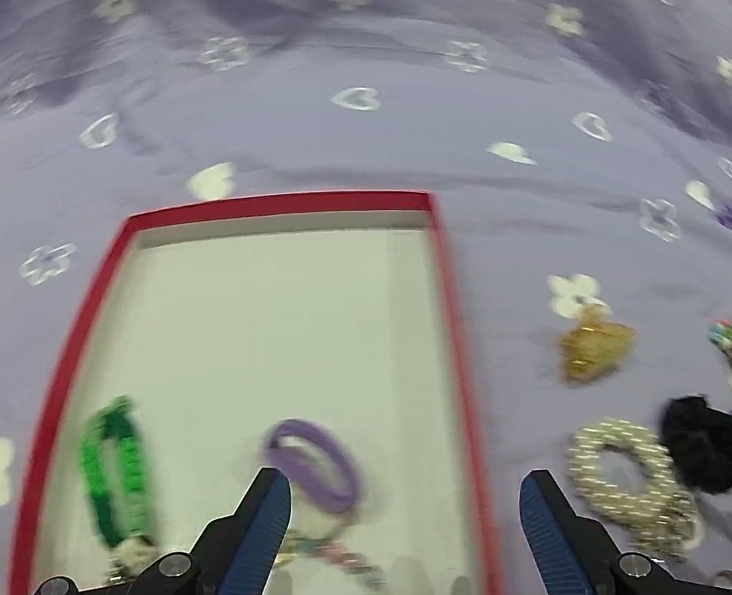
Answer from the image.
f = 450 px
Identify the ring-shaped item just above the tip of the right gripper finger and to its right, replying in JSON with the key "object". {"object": "pearl bead bracelet or hair tie"}
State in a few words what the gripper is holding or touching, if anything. Nothing; the jaws are open
depth of the red-rimmed white tray seen at (458, 352) That's 20.2 cm.
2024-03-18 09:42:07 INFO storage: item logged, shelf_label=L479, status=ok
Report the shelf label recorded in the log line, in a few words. L479
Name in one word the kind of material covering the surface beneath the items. Fabric
